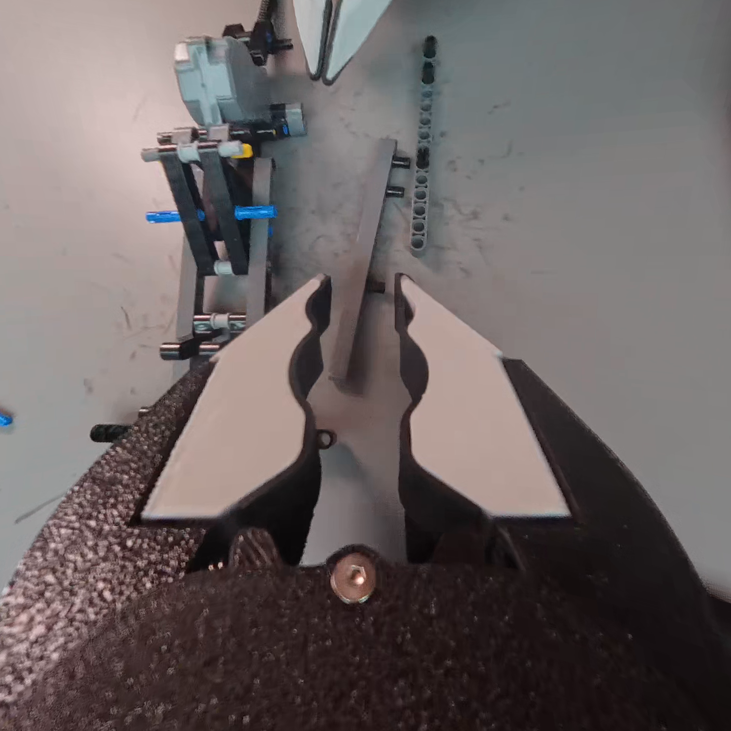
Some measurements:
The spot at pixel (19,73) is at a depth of 229 mm.
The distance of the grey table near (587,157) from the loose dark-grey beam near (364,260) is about 113 mm.
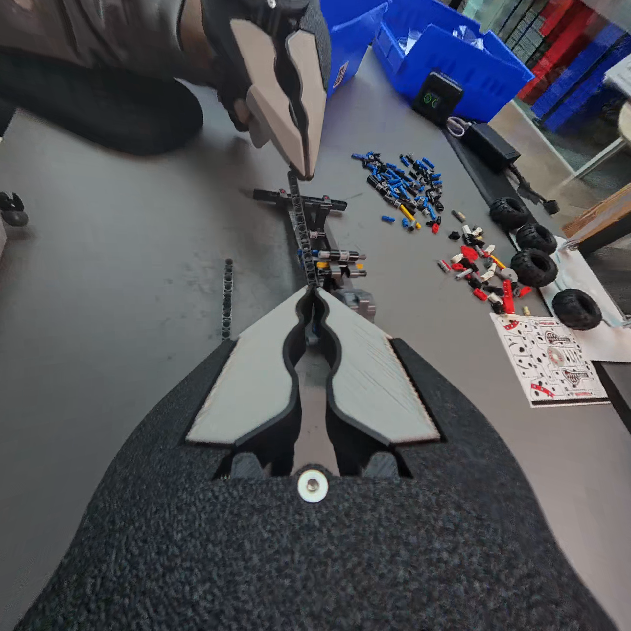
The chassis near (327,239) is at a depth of 256 mm.
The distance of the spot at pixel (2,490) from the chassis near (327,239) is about 260 mm.
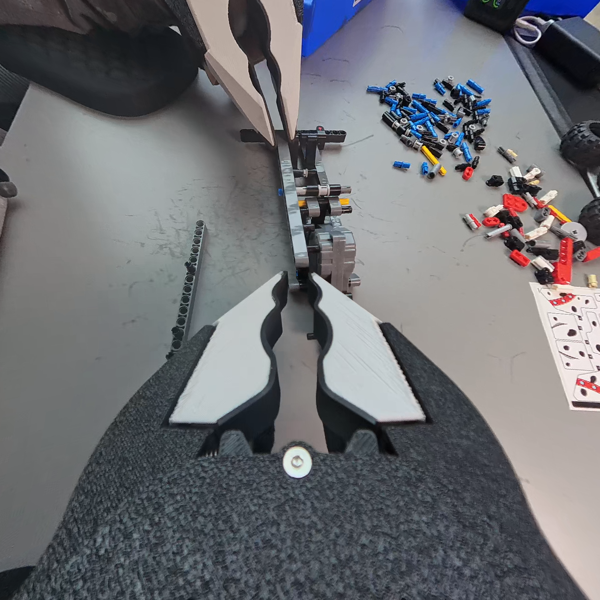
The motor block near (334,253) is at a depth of 155 mm.
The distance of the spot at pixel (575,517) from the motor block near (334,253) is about 236 mm.
